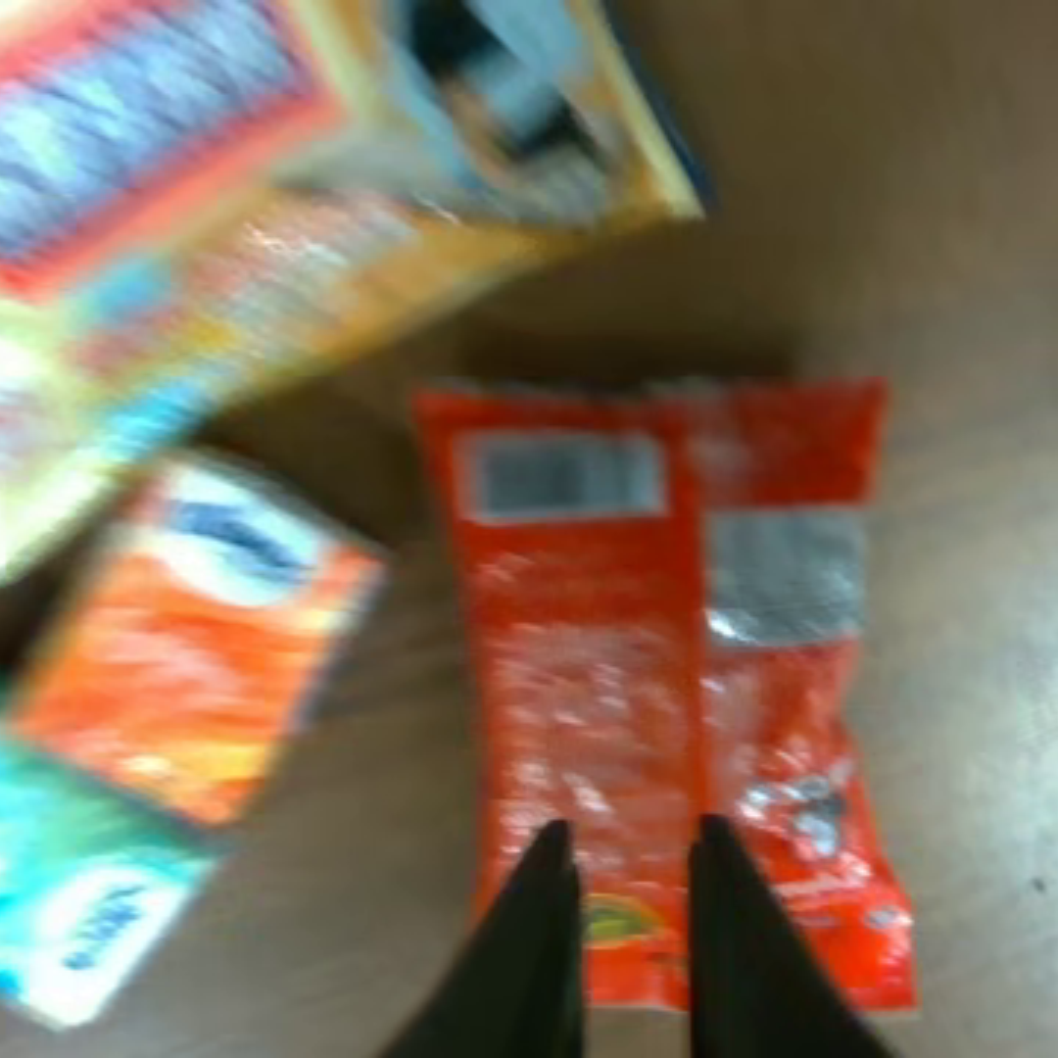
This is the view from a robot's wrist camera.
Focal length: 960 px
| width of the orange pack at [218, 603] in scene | 5.5 centimeters. |
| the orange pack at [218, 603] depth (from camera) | 21.5 centimeters. |
